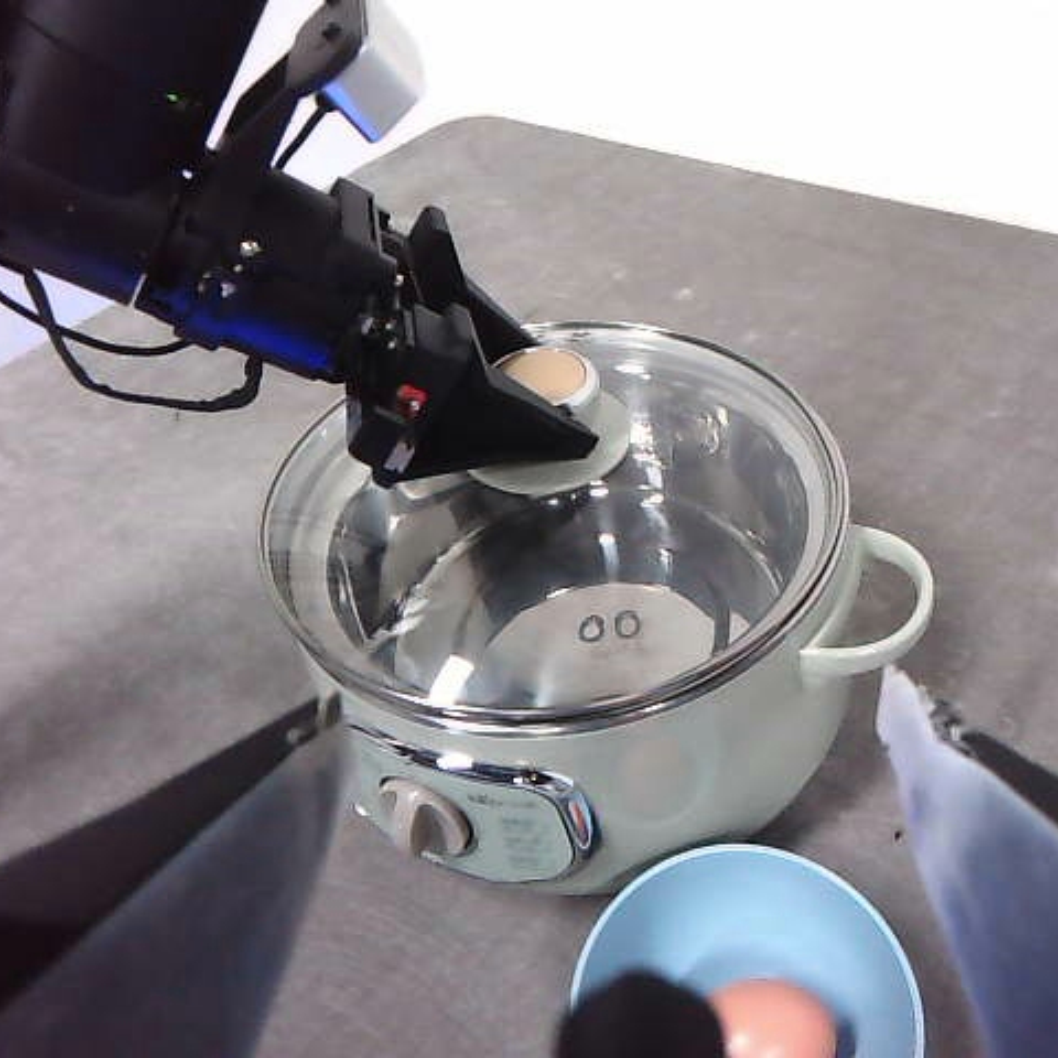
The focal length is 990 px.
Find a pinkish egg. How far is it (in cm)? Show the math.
Pixel: (776, 1019)
Edges: (719, 1019), (834, 1019)
Span in the image = 834 - 719 = 115 px
Real span ≈ 4.1 cm
Depth = focal length * real span / span in the image = 990 * 4.1 / 115 = 35.3 cm
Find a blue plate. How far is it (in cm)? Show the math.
Pixel: (631, 948)
Edges: (601, 915), (911, 971)
Span in the image = sqrt((911 - 601)^2 + (971 - 915)^2) = 315 px
Real span ≈ 11.2 cm
Depth = focal length * real span / span in the image = 990 * 11.2 / 315 = 35.2 cm
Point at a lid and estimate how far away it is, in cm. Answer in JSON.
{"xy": [631, 552], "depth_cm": 51.3}
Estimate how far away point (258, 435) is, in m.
0.702
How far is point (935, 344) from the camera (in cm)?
69.0
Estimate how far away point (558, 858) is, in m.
0.368
